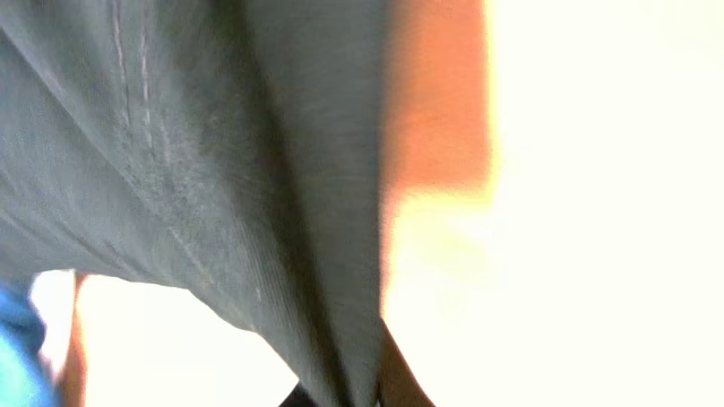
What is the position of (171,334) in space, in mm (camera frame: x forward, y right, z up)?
(263, -138, -94)

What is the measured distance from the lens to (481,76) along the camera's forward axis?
0.19 metres

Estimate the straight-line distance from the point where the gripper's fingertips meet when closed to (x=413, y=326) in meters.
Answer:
0.14

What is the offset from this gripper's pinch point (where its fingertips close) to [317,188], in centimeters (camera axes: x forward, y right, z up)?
(11.3, -2.5, 4.3)

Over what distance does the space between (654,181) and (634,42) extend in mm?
71

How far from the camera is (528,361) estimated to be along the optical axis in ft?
0.72

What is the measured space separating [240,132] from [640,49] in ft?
0.67

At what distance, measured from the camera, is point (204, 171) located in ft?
0.64

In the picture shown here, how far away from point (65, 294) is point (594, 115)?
370 mm

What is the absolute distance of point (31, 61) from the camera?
212 millimetres

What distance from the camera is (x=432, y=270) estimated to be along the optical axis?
0.722 feet

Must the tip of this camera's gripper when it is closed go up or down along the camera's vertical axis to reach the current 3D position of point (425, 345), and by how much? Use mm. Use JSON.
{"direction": "down", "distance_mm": 55}

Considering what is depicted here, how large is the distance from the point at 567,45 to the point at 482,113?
5.2 cm

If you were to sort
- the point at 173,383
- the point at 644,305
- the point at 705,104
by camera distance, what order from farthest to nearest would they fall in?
the point at 173,383 > the point at 644,305 > the point at 705,104

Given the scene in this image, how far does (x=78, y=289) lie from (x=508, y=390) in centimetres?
31.0

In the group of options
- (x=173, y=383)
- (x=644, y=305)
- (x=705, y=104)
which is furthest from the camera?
(x=173, y=383)

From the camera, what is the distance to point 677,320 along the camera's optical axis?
0.20m

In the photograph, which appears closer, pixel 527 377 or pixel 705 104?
pixel 705 104

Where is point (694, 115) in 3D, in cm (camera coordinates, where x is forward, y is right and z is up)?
(18.1, 16.5, 4.4)

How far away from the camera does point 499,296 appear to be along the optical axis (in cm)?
21.6

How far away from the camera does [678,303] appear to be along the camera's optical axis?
0.655 feet

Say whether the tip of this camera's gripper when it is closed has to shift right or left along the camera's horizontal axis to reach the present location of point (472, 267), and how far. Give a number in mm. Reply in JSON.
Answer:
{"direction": "right", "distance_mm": 65}

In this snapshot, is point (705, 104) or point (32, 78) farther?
point (32, 78)

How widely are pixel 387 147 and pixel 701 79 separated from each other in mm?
158

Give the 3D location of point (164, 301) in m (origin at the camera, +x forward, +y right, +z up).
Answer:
(0.257, -0.140, -0.068)

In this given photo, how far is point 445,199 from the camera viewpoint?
21.0cm
